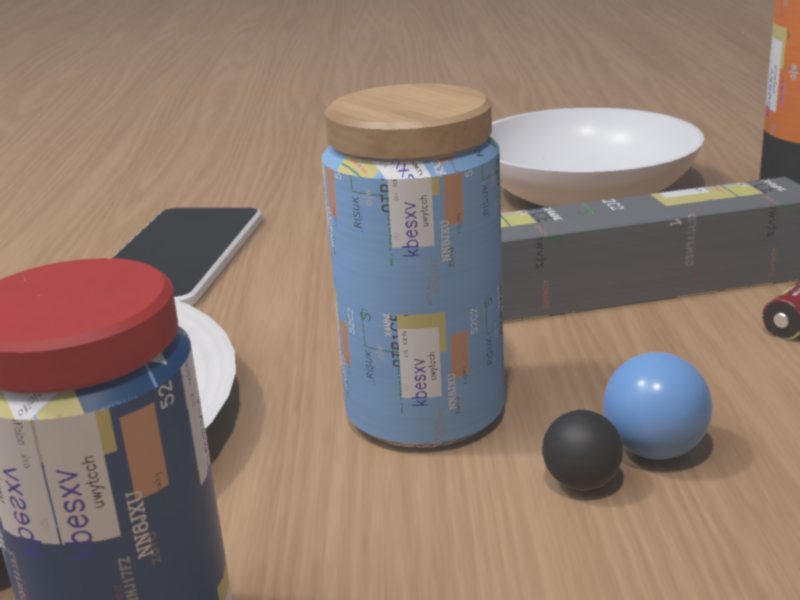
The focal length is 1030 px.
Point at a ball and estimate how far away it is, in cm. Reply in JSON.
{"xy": [658, 405], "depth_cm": 39.3}
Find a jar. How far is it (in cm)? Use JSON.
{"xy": [416, 260], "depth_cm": 39.3}
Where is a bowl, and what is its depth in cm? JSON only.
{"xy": [592, 150], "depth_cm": 75.9}
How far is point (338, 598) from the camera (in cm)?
35.3
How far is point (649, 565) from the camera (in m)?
0.359
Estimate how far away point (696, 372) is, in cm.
40.5
